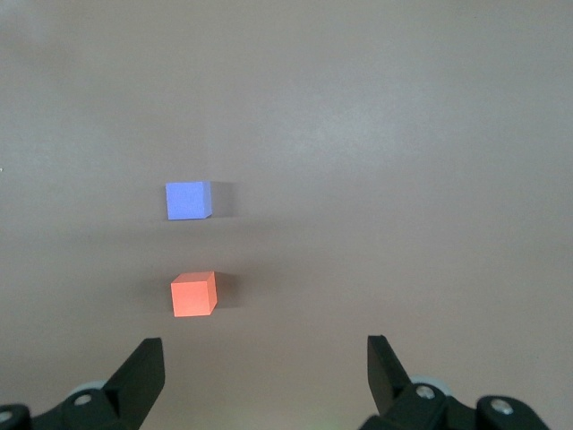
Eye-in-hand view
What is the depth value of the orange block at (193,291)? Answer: I'd say 58.6 cm.
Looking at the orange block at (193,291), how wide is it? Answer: I'd estimate 7.5 cm.
